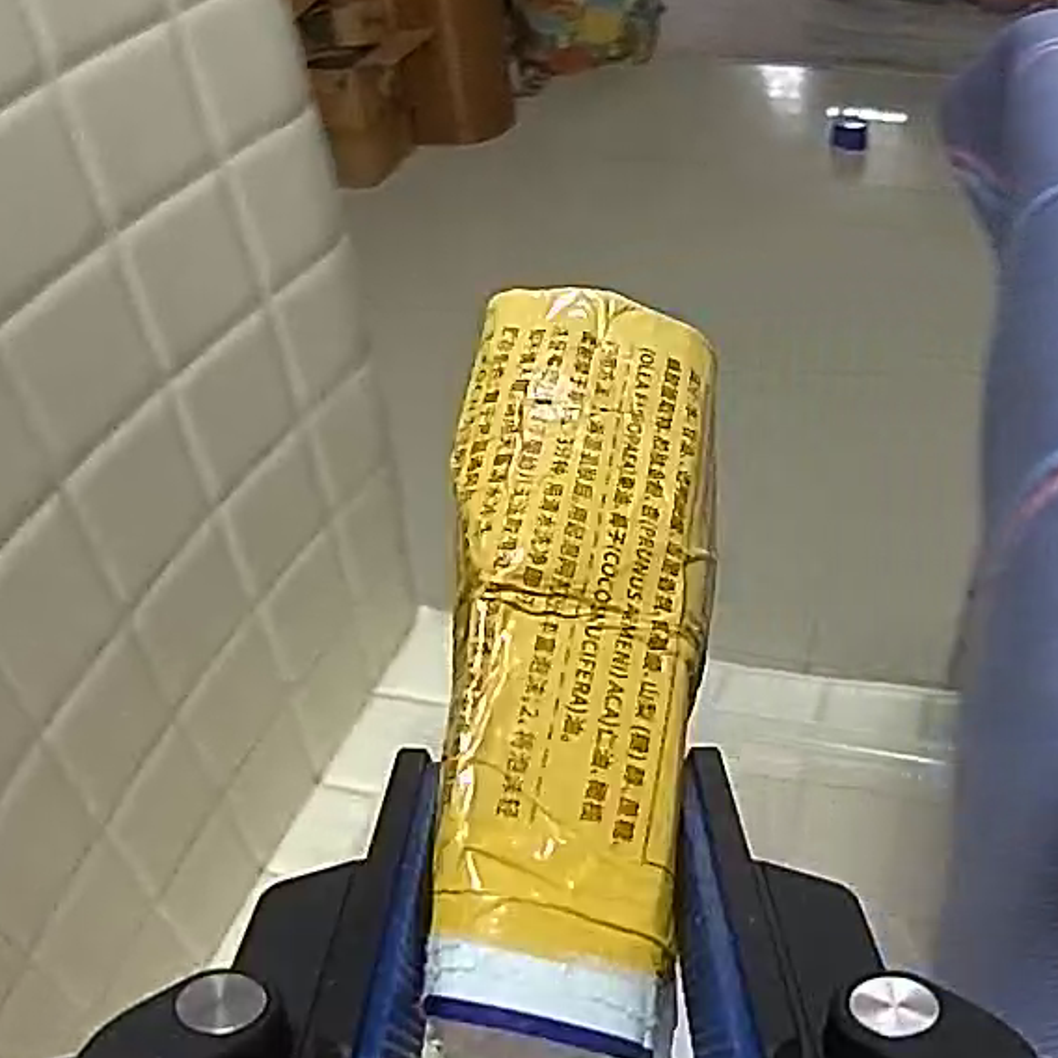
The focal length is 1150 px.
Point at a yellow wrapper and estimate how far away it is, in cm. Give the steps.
Location: (585, 429)
Edges: (455, 664), (697, 675)
Apparent span = √((697 - 455)² + (675 - 664)²) = 242 px
Real span ≈ 2.4 cm
Distance = focal length · real span / apparent span = 1150 · 2.4 / 242 = 11.4 cm
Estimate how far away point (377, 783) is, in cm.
59.0
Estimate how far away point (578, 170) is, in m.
2.143
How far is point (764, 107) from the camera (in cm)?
232.0
